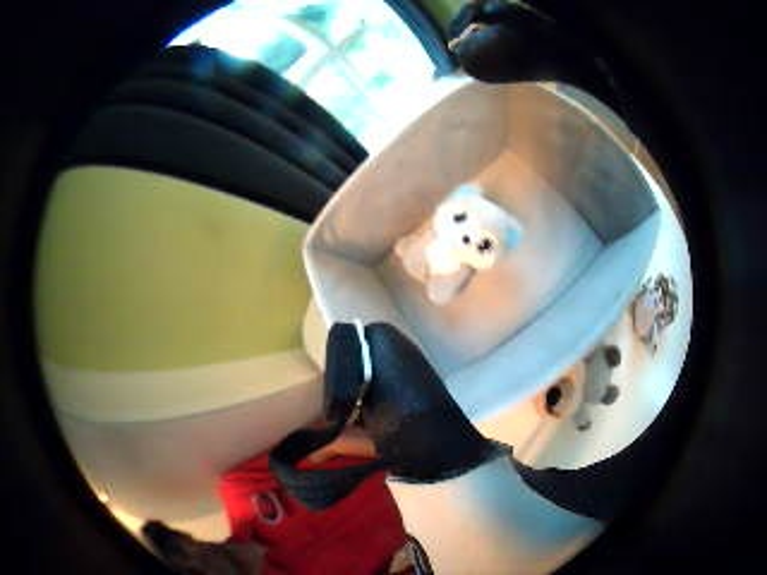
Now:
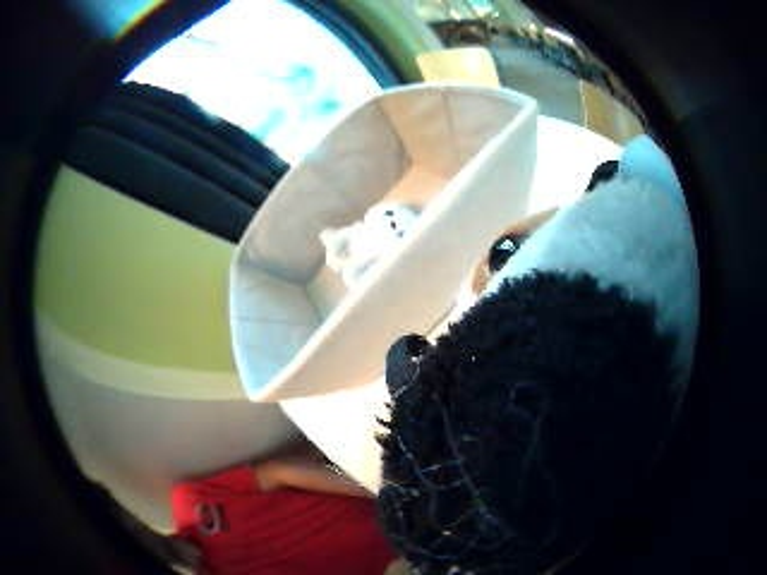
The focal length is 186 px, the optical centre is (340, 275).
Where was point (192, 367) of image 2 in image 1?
[234, 356]
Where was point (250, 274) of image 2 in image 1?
[322, 265]
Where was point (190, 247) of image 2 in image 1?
[220, 224]
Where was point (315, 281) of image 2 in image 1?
[382, 266]
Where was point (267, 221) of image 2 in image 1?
[351, 204]
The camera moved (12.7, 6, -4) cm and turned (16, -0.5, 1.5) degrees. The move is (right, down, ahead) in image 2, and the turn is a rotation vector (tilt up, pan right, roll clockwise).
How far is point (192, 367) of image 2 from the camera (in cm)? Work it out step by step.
In image 1: (234, 356)
Lens distortion: too large to triangulate
Estimated depth ≈ 34.3 cm
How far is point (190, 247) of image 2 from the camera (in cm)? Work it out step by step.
In image 1: (220, 224)
Lens distortion: too large to triangulate
Estimated depth ≈ 34.6 cm
